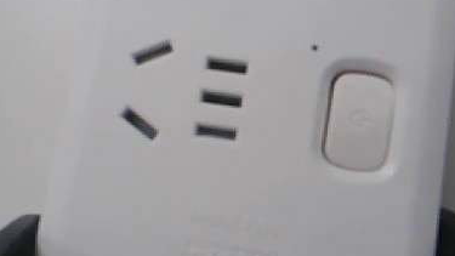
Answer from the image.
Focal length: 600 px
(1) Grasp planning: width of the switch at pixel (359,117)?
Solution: 1 cm
